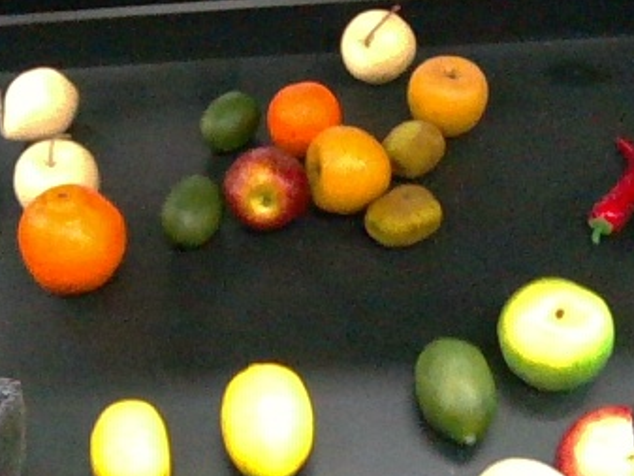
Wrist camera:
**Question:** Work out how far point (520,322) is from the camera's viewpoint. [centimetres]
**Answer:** Point (520,322) sits about 60 centimetres away.

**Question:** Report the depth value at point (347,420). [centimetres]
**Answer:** Approximately 59 centimetres.

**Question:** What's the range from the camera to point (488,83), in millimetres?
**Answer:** The camera is 930 millimetres from point (488,83).

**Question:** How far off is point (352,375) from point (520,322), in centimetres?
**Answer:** Somewhere around 14 centimetres.

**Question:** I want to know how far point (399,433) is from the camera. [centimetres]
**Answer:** It's about 58 centimetres away.

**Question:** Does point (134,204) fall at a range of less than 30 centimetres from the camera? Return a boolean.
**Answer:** False

